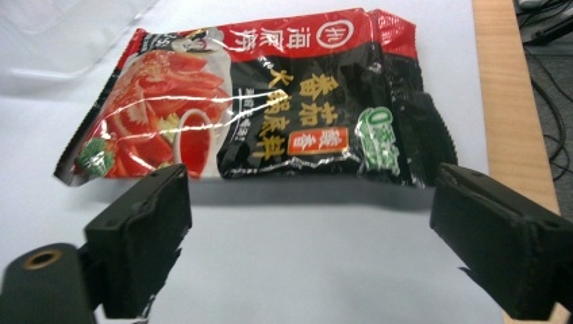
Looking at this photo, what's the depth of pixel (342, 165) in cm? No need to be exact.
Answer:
approx. 15 cm
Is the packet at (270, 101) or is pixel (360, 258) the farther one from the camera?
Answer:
the packet at (270, 101)
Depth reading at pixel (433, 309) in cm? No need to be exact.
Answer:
approx. 13 cm
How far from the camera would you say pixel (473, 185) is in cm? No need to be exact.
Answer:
approx. 8 cm
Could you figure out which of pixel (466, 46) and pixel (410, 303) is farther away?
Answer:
pixel (466, 46)
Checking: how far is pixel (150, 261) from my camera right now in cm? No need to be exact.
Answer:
approx. 7 cm
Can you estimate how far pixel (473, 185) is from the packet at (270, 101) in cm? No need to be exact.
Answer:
approx. 14 cm
